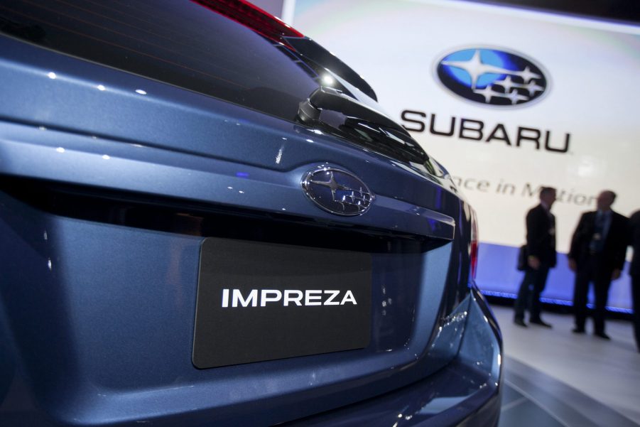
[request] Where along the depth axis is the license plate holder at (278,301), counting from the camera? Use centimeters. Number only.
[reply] 106.0
